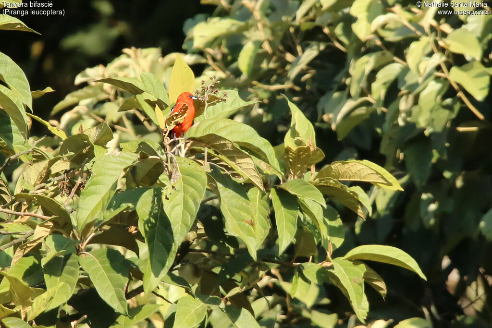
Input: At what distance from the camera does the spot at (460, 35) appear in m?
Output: 1.88 metres
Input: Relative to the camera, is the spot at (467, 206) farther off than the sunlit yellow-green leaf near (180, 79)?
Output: Yes
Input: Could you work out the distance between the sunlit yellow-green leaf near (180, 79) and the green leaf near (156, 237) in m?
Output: 0.29 metres
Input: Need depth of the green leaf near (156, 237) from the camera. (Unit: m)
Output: 1.12 metres
